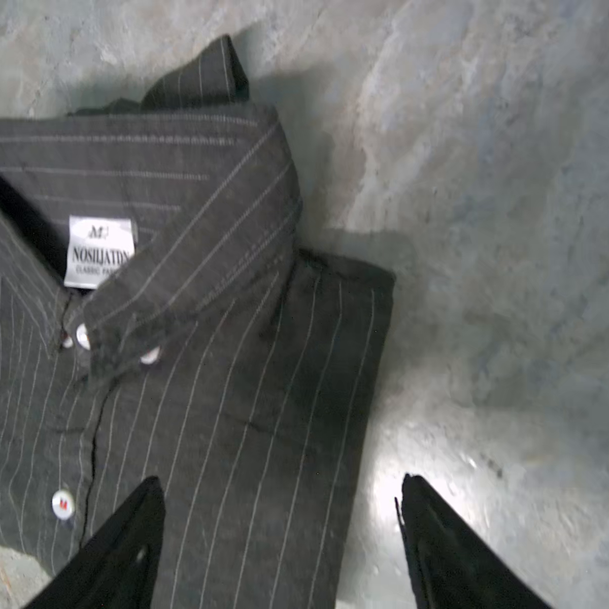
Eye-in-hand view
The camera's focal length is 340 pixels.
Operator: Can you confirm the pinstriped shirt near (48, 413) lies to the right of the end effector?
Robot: No.
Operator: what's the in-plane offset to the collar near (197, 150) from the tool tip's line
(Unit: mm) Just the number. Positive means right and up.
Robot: (-27, 77)
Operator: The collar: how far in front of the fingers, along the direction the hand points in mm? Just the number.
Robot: 69
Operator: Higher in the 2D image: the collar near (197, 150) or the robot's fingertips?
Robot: The collar near (197, 150).
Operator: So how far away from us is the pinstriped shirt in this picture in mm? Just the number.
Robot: 166
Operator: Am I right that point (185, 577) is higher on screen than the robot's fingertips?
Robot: No.
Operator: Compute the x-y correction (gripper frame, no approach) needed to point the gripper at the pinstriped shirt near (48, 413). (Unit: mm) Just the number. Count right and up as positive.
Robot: (-111, -33)
